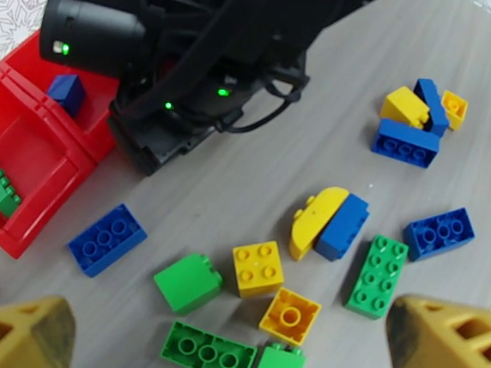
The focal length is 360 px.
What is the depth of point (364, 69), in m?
0.394
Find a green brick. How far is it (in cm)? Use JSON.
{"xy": [190, 281], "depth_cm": 24.9}
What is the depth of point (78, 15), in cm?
14.9
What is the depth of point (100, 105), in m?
0.392
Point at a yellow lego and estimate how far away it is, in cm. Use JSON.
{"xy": [312, 220], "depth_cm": 26.8}
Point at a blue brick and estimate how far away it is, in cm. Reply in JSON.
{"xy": [116, 232], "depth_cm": 28.6}
